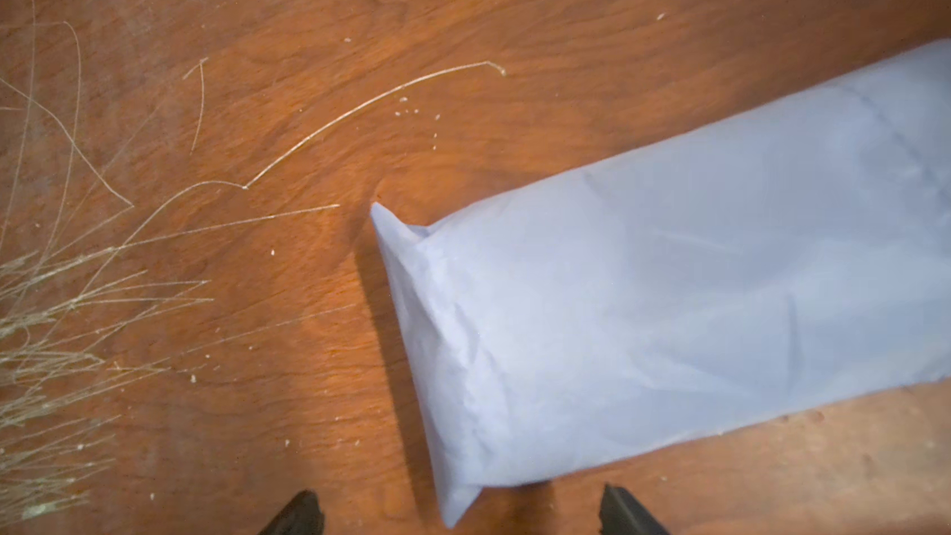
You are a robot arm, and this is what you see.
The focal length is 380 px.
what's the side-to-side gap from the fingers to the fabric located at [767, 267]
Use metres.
My estimate is 0.089 meters right.

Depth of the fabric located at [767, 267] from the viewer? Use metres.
The camera is 0.112 meters from the fabric located at [767, 267].

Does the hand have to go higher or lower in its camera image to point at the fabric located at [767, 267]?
Move up in the image.

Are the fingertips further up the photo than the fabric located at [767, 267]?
No.

